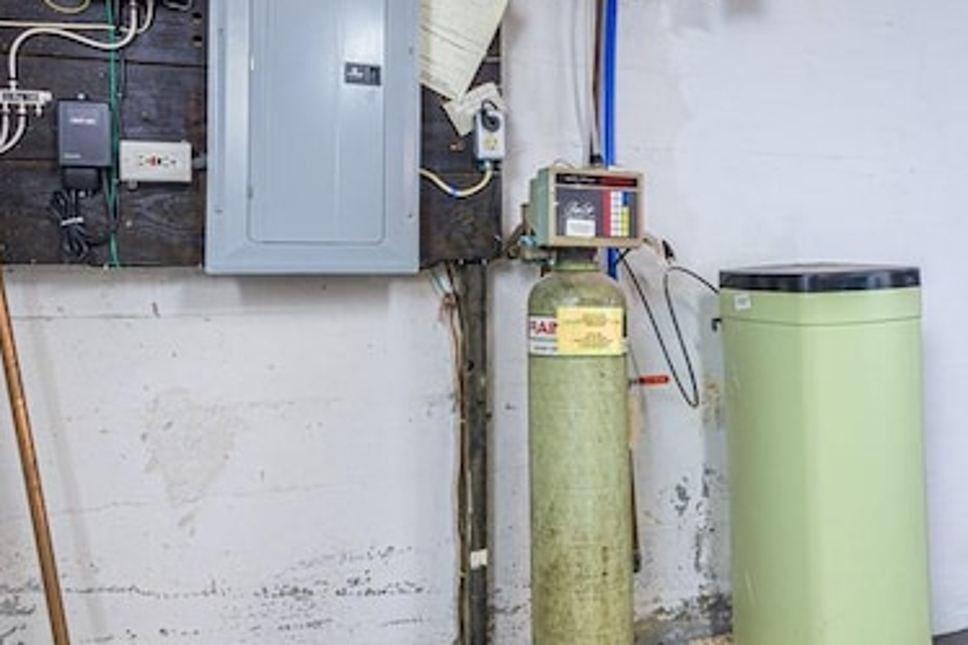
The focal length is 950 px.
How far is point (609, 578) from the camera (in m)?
1.70
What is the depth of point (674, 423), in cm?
219.6
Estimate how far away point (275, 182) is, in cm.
172.6
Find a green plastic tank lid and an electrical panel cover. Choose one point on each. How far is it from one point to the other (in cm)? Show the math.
Green plastic tank lid: pixel (819, 278), depth ≈ 180.9 cm
Electrical panel cover: pixel (314, 45), depth ≈ 173.9 cm
Gap across the image ≈ 103.6 cm
Depth gap = 180.9 - 173.9 = 7.0 cm
Total distance = sqrt(gap across the image^2 + depth gap^2) = sqrt(103.6^2 + 7.0^2) = 103.8 cm
